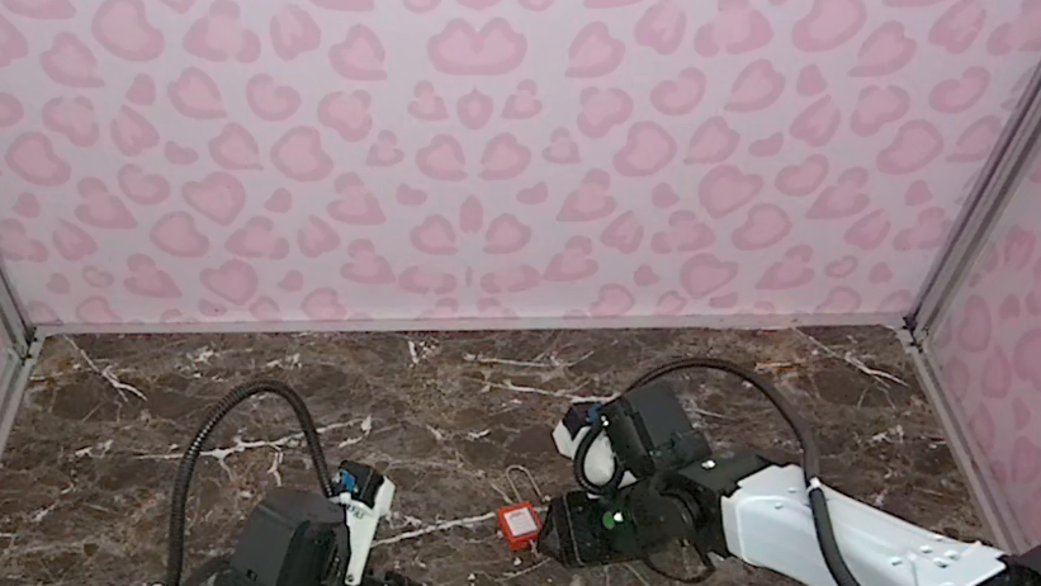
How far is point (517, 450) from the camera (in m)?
1.109
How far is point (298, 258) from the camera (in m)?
1.185
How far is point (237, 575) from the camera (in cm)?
63.8
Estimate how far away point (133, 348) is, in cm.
121.8
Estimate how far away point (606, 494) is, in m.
0.830
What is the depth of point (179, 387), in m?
1.174
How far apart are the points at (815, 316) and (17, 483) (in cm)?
102.7
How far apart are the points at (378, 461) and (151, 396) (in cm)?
30.2
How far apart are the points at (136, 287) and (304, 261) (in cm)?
22.5
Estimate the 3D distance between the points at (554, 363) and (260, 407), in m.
0.369
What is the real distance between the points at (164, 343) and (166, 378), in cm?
6.4
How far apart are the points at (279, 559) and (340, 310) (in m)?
0.673
